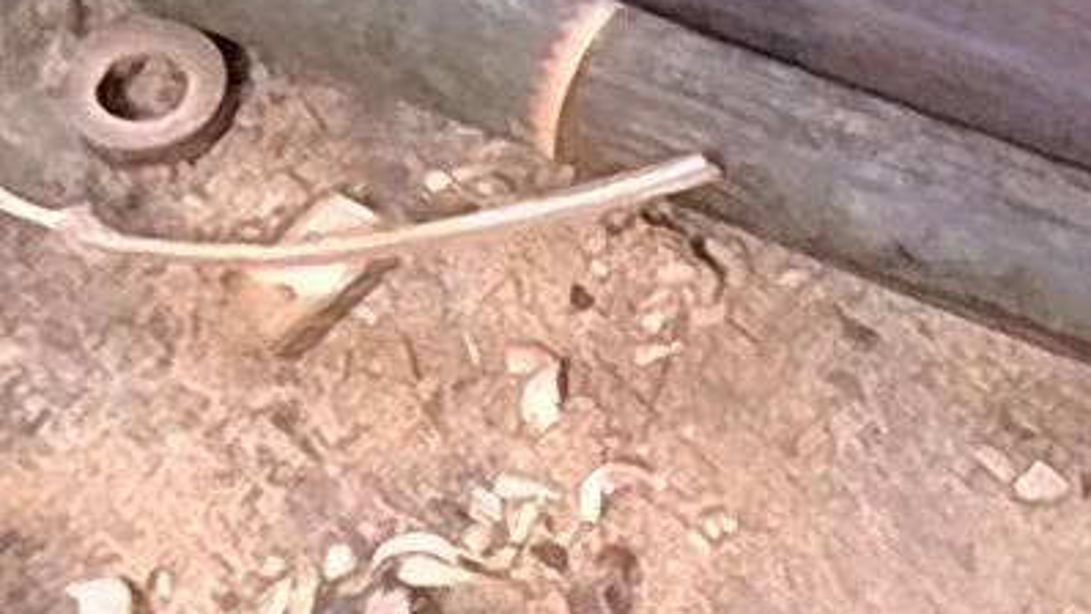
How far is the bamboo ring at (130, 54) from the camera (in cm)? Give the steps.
Edge pixels: (63, 87), (240, 87)
True span ~ 6.5 cm
Apparent span = 240 - 63 = 177 px
Focal length ~ 1580 px
Depth = focal length * true span / apparent span = 1580 * 6.5 / 177 = 58.0 cm
